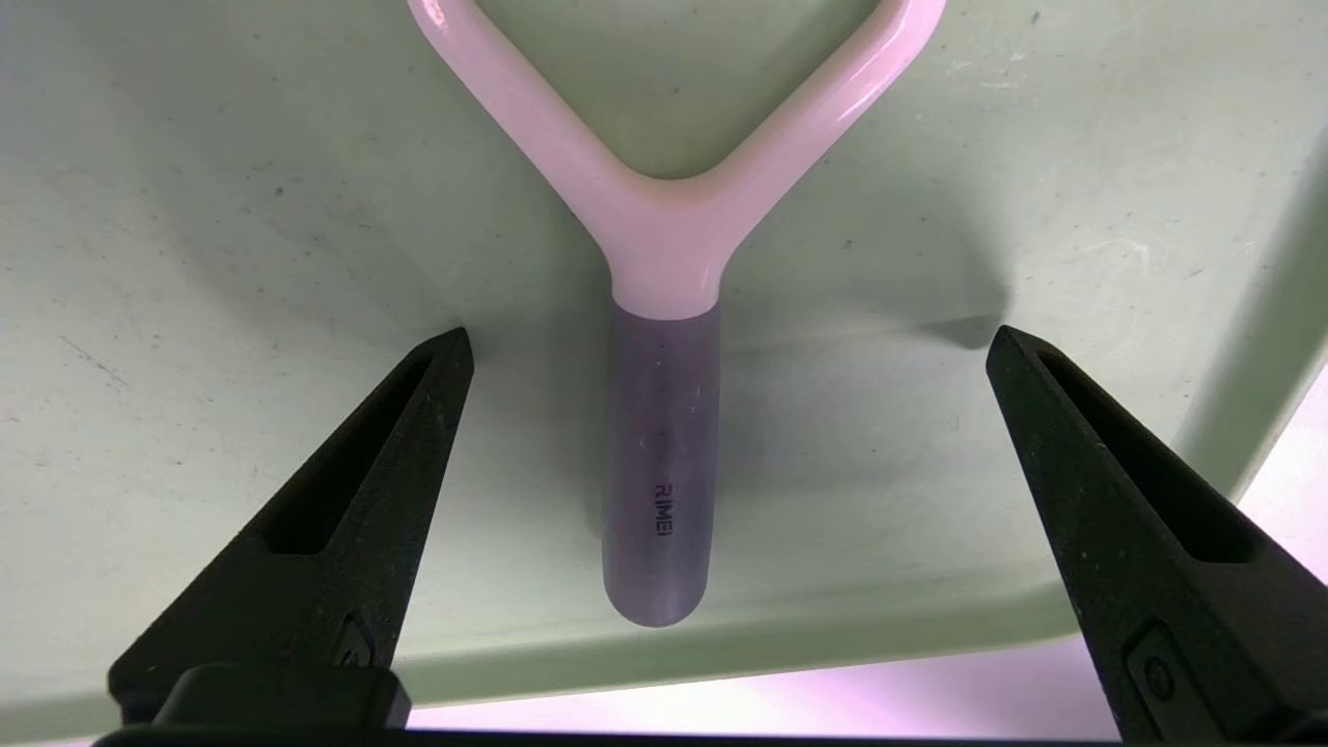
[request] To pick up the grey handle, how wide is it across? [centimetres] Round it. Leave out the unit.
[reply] 2
